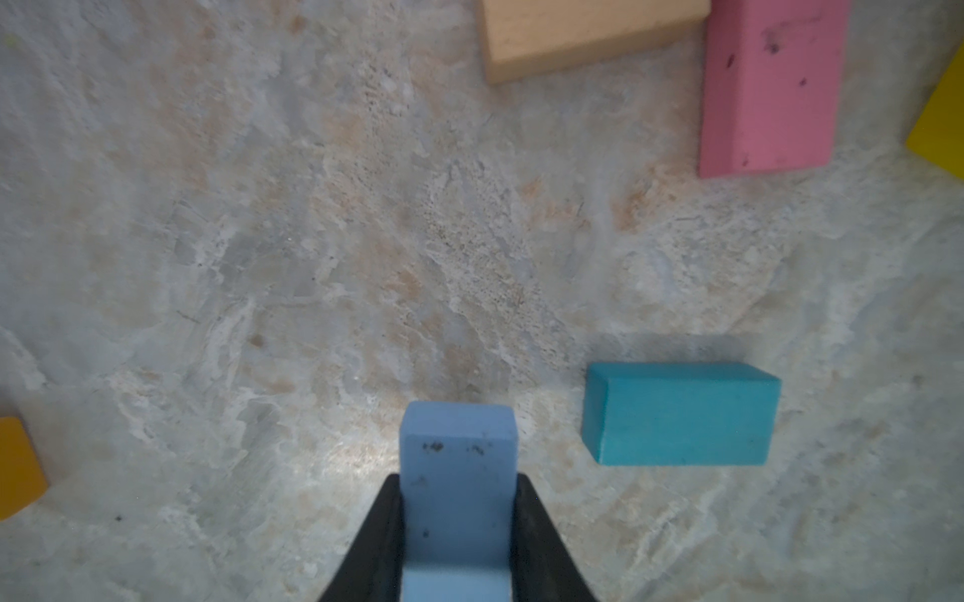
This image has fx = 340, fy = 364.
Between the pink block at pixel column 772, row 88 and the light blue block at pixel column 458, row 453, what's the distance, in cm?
Around 12.8 centimetres.
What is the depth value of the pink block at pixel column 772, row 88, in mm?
I'd say 96 millimetres.
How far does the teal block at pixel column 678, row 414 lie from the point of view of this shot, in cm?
Approximately 11.2 centimetres.
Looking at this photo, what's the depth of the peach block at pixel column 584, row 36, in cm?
Roughly 9.2 centimetres.
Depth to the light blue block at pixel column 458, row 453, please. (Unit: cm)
Around 7.9 centimetres.
